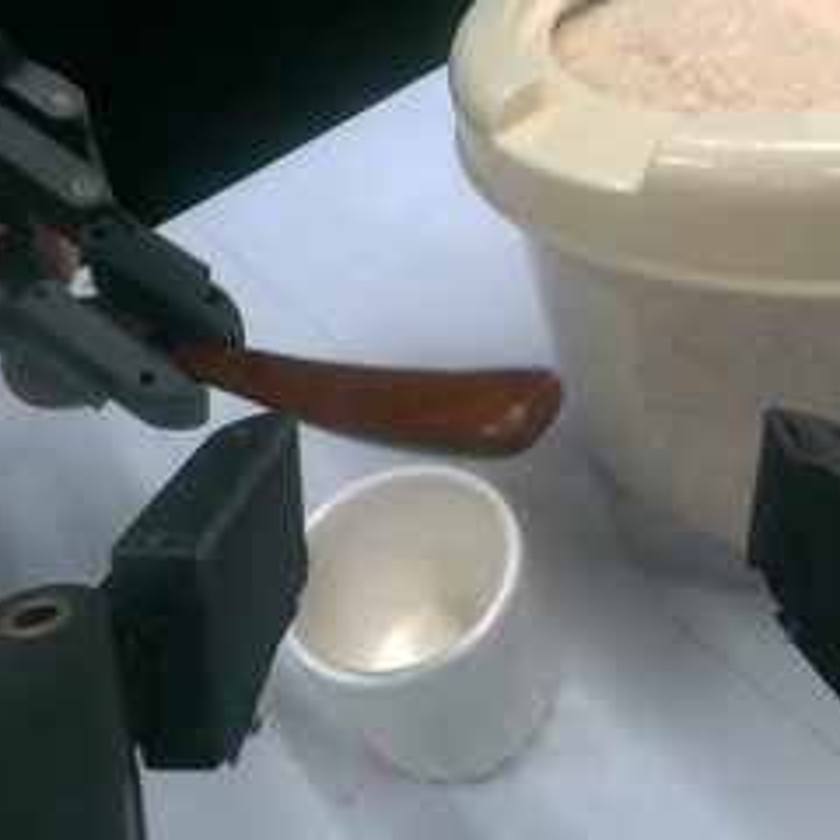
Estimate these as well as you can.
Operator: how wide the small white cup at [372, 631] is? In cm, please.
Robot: It's about 5.6 cm across.
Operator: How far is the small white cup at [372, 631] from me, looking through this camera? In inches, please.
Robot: The camera is 9.0 in from the small white cup at [372, 631].
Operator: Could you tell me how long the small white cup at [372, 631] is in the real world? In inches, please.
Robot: I'd guess 3.3 in.
